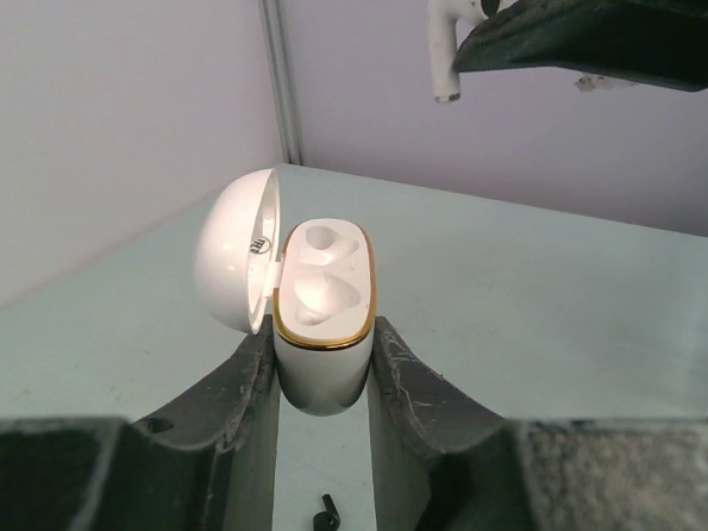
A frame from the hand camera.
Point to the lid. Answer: (237, 251)
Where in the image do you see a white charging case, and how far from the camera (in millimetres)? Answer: (326, 316), 109 mm
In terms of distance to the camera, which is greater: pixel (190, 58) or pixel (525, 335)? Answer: pixel (190, 58)
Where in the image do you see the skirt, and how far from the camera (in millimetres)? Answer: Not in frame.
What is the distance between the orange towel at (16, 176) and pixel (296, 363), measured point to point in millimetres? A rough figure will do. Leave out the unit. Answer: Not in view.
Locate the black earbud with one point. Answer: (326, 520)
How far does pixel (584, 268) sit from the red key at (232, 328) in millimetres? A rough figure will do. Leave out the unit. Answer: Red key not found.
